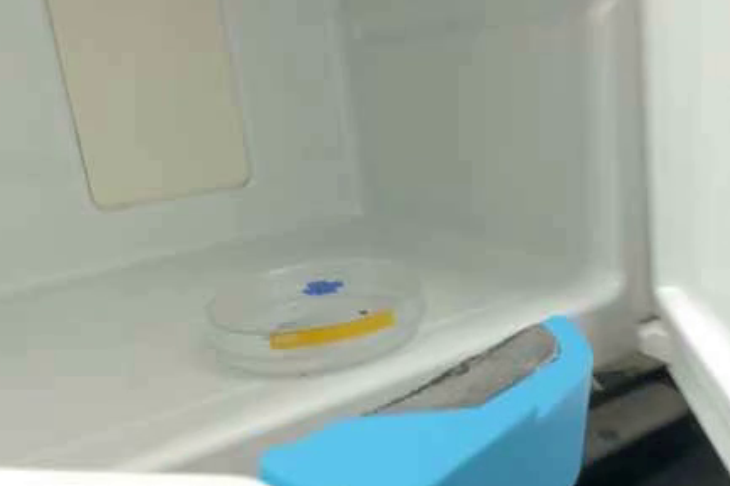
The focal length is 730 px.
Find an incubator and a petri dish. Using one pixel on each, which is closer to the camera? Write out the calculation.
Incubator: at (476, 90), depth ≈ 41.3 cm
Petri dish: at (316, 318), depth ≈ 37.6 cm
Comparison: 37.6 < 41.3
Closer to the camera: petri dish
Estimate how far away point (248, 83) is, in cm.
54.0
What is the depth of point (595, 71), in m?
0.330
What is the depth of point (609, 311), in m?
0.359
